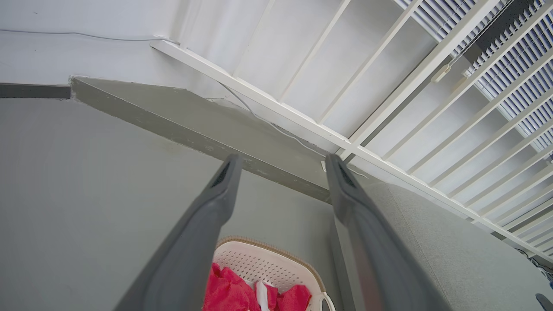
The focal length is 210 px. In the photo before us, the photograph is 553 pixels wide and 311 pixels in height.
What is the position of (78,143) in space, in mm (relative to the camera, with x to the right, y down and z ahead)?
(-517, -14, 541)

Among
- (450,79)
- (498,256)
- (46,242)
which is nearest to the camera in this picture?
(46,242)

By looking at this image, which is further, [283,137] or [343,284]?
[283,137]

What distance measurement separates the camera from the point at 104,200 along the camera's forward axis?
19.03 inches

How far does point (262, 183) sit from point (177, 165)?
30.6cm

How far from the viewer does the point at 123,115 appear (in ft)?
2.168

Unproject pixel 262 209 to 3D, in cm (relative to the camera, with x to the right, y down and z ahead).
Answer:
(-4.1, 20.6, 71.9)

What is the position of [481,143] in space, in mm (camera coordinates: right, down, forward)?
(1016, -29, 1004)

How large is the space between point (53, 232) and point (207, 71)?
1.897 feet

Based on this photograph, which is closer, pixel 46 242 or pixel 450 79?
pixel 46 242

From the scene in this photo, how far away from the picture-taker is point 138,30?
1.977 ft

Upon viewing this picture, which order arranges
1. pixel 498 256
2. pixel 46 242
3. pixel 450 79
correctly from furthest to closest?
pixel 450 79
pixel 498 256
pixel 46 242

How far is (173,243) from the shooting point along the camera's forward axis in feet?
0.201

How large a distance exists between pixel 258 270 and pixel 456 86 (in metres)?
1.035

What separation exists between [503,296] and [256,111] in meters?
0.985

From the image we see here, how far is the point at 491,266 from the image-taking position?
498 mm

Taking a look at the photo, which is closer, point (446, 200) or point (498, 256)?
point (498, 256)

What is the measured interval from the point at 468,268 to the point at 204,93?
1.018 metres

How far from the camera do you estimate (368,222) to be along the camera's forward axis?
6.6cm

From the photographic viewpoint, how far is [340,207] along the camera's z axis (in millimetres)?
81

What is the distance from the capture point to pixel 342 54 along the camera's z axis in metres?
0.920

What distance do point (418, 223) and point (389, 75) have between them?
2.305 feet

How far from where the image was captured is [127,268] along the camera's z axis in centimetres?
41.8
